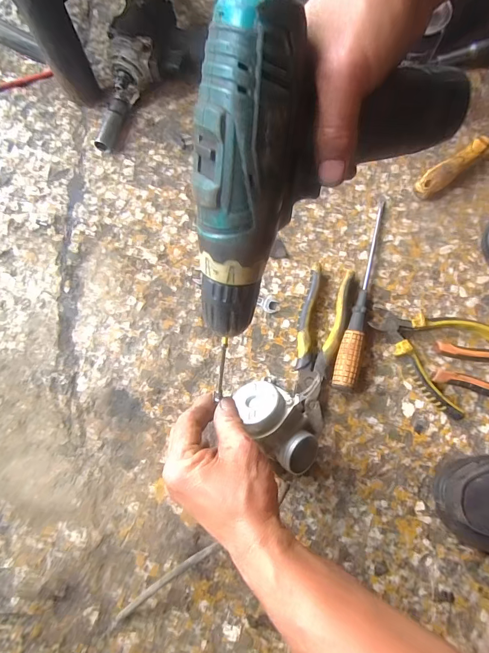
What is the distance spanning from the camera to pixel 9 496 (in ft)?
1.451

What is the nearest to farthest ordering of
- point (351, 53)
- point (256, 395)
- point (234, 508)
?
point (351, 53) → point (234, 508) → point (256, 395)

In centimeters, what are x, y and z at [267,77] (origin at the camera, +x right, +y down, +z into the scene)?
(1.1, -11.7, 18.0)

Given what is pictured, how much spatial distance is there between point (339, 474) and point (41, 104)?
2.088 ft

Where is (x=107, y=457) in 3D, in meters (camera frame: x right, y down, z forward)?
(-0.162, 0.155, 0.450)

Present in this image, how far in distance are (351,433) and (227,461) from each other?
225 mm

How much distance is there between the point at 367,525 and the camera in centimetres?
43.1

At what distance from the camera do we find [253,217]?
0.215m

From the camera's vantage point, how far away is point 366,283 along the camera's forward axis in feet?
1.583

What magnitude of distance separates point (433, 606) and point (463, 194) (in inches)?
19.34

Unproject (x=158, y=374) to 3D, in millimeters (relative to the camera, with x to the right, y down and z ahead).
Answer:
(-105, 58, 469)

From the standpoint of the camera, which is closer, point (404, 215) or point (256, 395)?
point (256, 395)

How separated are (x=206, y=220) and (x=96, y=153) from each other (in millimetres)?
394

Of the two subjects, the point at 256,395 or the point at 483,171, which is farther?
the point at 483,171

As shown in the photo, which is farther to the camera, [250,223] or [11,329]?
[11,329]

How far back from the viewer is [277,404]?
0.362 meters

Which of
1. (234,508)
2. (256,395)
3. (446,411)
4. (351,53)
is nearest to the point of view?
(351,53)

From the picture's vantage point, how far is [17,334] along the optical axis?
0.480 m

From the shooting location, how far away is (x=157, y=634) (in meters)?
0.413

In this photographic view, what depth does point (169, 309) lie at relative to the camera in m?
0.485

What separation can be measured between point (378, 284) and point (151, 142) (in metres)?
0.364

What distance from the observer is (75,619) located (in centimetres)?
41.6

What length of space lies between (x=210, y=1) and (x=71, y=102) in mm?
255
